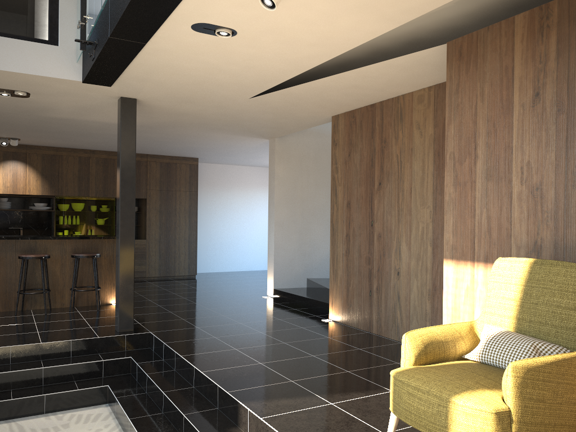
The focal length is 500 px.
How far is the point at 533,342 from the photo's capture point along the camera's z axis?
2.69 metres

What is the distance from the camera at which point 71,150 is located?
9929mm

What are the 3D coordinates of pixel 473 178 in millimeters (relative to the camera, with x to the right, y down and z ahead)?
(1340, -324, 3606)

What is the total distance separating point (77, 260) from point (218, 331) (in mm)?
2722

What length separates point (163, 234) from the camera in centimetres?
1087

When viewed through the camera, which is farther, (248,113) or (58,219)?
(58,219)

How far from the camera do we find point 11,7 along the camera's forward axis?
2428 cm

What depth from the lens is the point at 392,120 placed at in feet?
18.2

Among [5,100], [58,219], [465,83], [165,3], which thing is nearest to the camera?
[165,3]

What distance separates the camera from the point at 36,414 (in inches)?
183

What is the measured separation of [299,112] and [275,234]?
262 centimetres

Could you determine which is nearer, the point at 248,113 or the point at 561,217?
the point at 561,217

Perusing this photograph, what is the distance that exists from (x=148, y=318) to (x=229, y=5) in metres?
4.50

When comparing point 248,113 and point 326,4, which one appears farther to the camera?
point 248,113

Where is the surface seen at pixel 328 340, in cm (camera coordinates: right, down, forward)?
(45, 129, 548)

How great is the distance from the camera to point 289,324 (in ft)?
20.6

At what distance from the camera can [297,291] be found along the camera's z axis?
8.11 m

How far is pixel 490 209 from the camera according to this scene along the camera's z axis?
3.48 metres

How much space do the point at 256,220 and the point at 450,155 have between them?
9402 millimetres

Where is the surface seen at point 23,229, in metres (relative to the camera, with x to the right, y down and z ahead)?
(-5.42, 0.14, 10.24)

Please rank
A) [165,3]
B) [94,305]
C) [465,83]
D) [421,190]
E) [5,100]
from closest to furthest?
[165,3] → [465,83] → [421,190] → [5,100] → [94,305]

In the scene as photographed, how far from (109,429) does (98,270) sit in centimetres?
353

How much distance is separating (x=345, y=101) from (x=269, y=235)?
3.35 m
